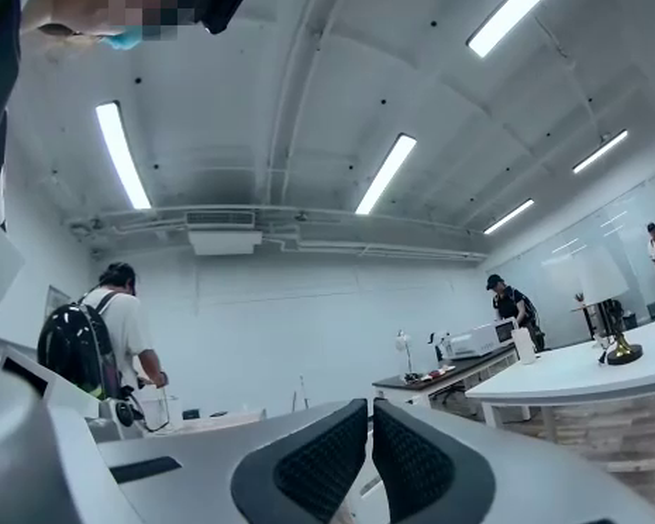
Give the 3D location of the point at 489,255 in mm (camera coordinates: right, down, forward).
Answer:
(4348, -301, 4749)

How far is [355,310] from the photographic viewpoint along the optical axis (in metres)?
3.509

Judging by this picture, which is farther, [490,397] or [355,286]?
[355,286]

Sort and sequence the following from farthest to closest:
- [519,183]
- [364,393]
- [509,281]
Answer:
[509,281] → [519,183] → [364,393]

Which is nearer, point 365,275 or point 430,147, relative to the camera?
point 430,147

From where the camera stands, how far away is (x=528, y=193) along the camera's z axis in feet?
12.045

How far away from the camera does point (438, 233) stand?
15.643 feet

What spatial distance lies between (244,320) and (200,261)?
117.9cm

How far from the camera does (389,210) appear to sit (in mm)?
4306

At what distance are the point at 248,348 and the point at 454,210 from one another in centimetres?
514.4

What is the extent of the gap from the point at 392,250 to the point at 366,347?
1829 mm

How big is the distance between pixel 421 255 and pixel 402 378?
3270mm

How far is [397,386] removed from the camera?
1326 mm

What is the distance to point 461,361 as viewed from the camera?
146.7 centimetres

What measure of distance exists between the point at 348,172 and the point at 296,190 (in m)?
0.869

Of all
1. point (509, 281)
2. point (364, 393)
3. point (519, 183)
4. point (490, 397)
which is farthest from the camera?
point (509, 281)

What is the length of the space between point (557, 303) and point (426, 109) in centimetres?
470.4

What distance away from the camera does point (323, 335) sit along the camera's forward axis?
10.428ft

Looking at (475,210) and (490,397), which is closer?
(490,397)

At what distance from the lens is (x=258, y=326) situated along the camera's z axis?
3029 millimetres

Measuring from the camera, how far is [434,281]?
432.9 centimetres

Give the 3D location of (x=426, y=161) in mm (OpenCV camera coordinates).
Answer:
(1580, -1755, 3219)

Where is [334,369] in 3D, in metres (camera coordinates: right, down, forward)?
(0.063, 1.613, 2.957)
